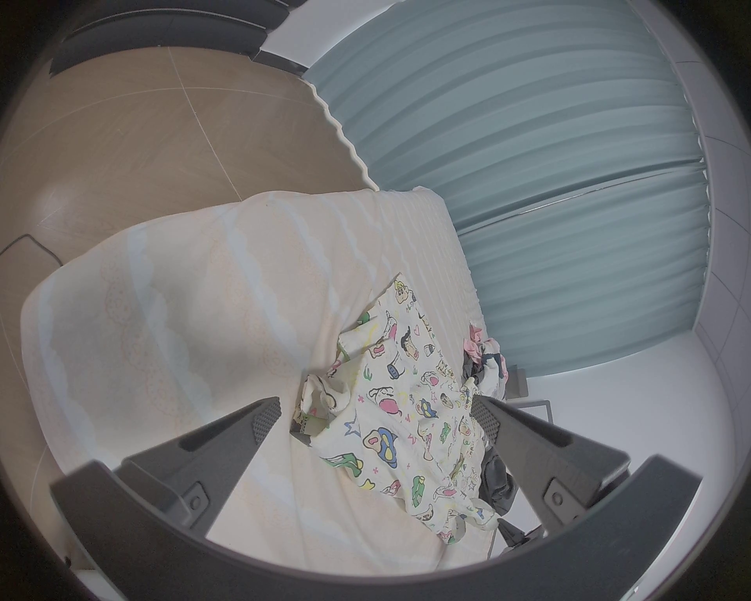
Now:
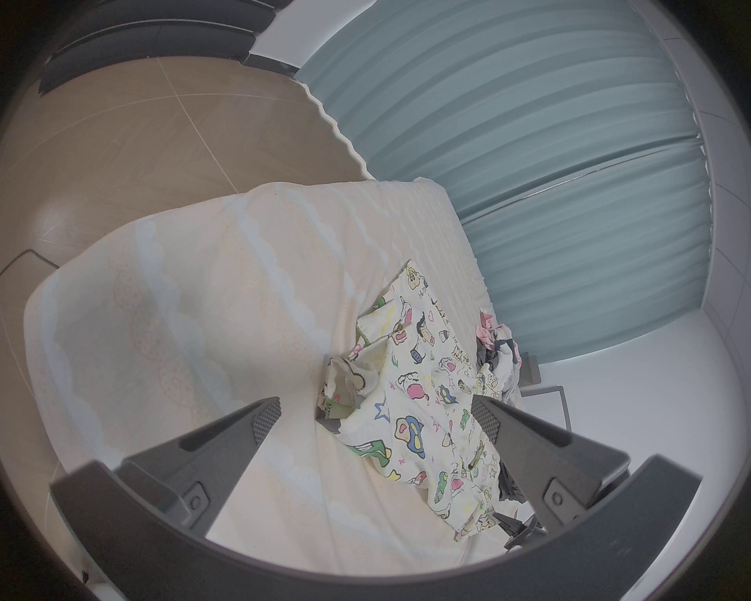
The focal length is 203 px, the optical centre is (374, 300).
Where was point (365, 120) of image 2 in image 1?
[369, 125]
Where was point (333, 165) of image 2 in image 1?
[334, 168]
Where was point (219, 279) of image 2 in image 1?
[204, 295]
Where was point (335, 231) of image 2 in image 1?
[323, 245]
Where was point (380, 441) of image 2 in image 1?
[351, 454]
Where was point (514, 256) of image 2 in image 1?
[509, 270]
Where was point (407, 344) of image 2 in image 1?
[385, 358]
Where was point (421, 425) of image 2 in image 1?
[395, 436]
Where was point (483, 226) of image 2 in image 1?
[480, 239]
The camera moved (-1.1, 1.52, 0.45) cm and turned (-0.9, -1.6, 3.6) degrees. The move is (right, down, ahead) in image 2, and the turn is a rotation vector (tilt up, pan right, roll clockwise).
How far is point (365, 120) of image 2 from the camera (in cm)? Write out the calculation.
Same point in image 1: (369, 125)
Lens distortion: too large to triangulate
Depth by eye ~ 109.8 cm
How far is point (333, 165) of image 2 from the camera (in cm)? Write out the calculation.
Same point in image 1: (334, 168)
Lens distortion: too large to triangulate
Depth by eye ~ 104.1 cm
